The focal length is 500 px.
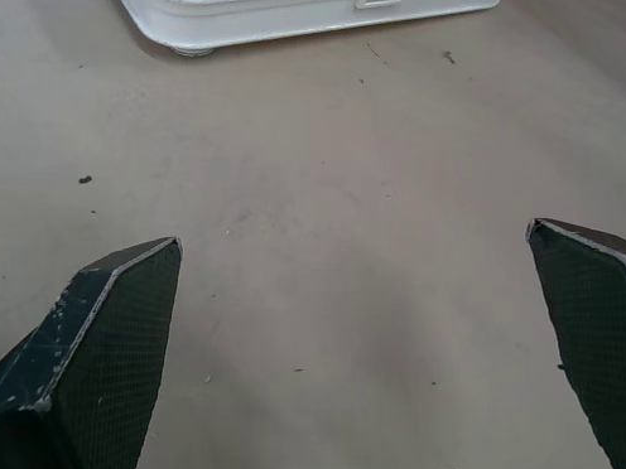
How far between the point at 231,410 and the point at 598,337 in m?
0.08

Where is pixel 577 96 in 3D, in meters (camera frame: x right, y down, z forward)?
(0.127, -0.066, 0.236)

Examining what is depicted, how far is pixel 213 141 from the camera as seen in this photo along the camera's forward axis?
170 mm

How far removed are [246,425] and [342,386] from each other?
1.07 inches

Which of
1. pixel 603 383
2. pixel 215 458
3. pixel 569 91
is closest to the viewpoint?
pixel 603 383

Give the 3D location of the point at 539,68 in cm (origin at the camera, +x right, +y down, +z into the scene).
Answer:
(11.2, -8.2, 24.3)

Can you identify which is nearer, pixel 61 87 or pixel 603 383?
pixel 603 383

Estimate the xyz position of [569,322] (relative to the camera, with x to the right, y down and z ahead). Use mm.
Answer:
(44, 15, 86)

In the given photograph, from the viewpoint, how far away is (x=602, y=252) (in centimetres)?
7.7

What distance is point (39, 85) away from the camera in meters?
0.17

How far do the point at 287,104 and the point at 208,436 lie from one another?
122 millimetres

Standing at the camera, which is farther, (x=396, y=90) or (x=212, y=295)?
(x=396, y=90)

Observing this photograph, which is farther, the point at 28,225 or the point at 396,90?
the point at 396,90

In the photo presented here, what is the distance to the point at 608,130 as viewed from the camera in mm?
226

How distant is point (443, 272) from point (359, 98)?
0.08m

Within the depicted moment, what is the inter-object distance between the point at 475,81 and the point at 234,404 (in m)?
0.18

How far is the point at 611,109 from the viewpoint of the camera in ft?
0.78

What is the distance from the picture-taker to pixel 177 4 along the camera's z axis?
0.17 metres

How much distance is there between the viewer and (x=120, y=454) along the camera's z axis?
71 millimetres

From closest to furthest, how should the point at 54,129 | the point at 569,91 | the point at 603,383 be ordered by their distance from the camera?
the point at 603,383 < the point at 54,129 < the point at 569,91

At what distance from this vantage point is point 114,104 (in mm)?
170

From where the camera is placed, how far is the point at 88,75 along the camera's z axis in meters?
0.17

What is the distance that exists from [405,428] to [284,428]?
0.03 m
